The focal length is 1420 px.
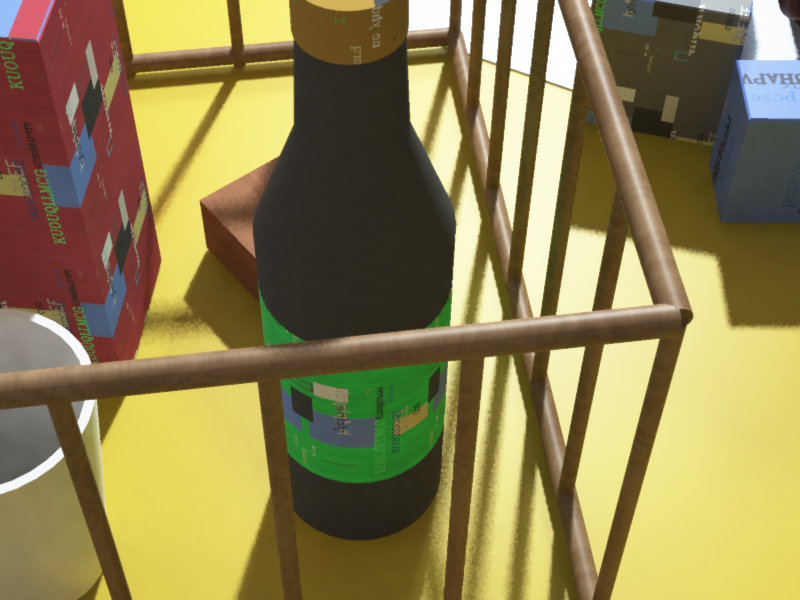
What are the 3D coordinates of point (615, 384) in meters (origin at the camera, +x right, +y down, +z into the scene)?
(0.084, 0.033, 0.552)

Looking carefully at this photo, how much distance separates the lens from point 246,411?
0.542m

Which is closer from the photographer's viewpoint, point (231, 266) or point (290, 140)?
point (290, 140)

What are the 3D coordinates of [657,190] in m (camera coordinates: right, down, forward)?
(0.112, -0.048, 0.615)

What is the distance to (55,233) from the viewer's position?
1.554 ft

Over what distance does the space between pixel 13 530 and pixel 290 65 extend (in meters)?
0.302

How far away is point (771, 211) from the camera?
1.954ft

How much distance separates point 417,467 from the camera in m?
0.483

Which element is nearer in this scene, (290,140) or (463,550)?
(290,140)

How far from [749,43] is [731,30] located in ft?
0.329

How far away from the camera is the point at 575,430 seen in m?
0.476

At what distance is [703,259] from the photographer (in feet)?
1.940

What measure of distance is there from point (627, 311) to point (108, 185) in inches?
8.66

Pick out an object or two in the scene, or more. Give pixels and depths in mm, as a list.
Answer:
- bottle [356,270]: 393 mm

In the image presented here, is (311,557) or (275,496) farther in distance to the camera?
(311,557)

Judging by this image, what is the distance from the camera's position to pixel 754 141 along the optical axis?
0.563 metres

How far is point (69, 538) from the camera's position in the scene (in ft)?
1.489

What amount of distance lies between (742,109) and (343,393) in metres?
0.227
